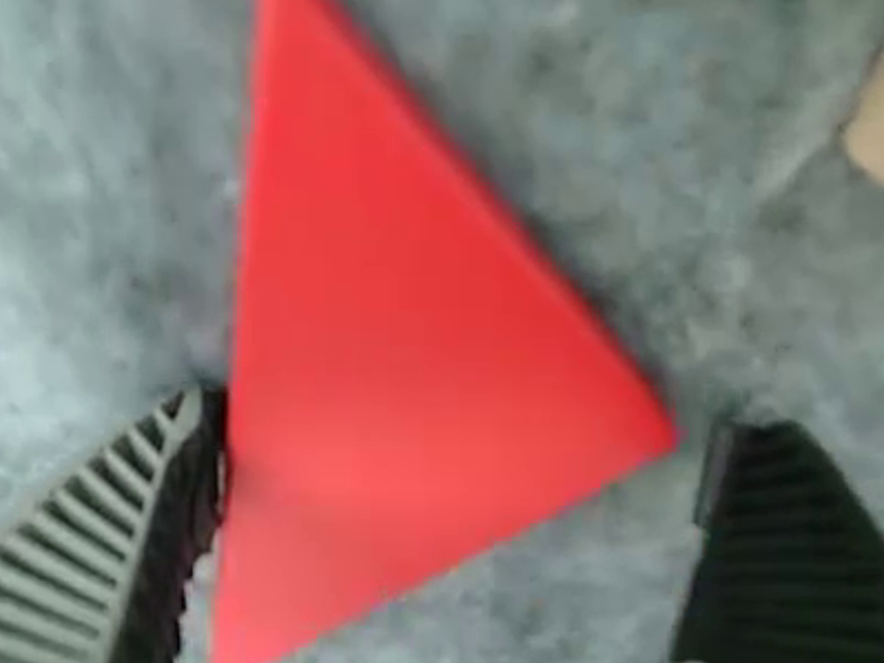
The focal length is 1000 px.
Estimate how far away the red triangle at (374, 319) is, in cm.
10.8
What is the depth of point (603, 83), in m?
0.094
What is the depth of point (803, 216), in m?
0.101
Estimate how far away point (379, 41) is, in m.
0.093
